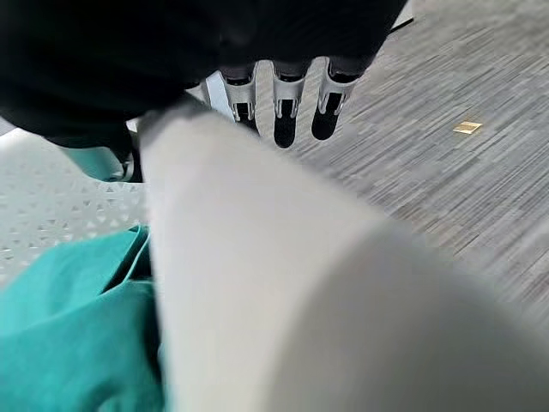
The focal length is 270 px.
Input: Camera-to-pixel (401,340) range, in centimetres? Reply in plain English.
Output: The depth is 8.4 cm.
Input: What is the direct line distance between pixel (55,398) and pixel (61,140), in centimetres? Reply in plain English.
Output: ~8.3 cm
Input: What's the distance between pixel (226,255) and pixel (250,30), in centimetres? Reply in plain English.
Output: About 6.3 cm apart.
Input: what is distance of pixel (462,209) to the camera
Report lengths in centimetres. Reply in plain English.
Output: Approximately 80.2 cm.
Input: Estimate the distance between the camera and pixel (55,398). Report lengths in centimetres. Reply in plain English.
Output: I'd say 8.9 cm.
